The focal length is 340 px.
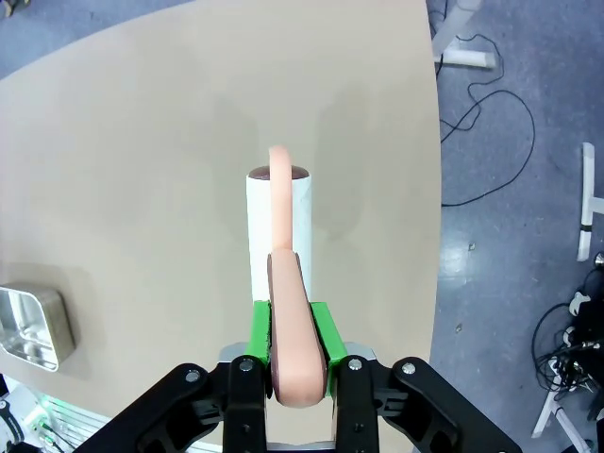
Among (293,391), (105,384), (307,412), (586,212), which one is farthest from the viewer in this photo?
(586,212)

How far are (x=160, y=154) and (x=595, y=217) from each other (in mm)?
1382

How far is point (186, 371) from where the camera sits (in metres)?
0.10

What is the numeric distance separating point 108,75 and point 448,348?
124.5 centimetres

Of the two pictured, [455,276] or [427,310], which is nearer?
[427,310]

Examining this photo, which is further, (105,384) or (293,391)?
(105,384)

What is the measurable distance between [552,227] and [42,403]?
5.640 feet

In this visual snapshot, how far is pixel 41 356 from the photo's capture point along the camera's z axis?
1.392 ft

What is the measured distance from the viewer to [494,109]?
95.2 centimetres

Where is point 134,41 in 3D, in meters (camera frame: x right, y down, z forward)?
(-0.214, -0.241, 0.351)

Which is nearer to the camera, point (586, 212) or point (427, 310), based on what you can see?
point (427, 310)

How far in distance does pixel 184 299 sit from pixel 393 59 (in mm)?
367

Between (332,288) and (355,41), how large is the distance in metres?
0.27

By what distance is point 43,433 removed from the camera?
2.115ft

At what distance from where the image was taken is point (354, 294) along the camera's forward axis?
37.3cm

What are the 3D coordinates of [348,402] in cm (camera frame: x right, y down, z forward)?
(1.3, 4.9, 9.1)

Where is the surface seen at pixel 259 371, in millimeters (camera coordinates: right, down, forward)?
(-14, 45, 104)

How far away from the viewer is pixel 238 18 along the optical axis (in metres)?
0.33

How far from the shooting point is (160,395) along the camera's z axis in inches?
3.60

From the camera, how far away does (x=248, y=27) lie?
0.33 metres

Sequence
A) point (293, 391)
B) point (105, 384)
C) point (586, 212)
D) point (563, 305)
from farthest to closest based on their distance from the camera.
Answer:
1. point (563, 305)
2. point (586, 212)
3. point (105, 384)
4. point (293, 391)

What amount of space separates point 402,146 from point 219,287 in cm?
25.9

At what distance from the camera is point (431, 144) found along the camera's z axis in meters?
0.34
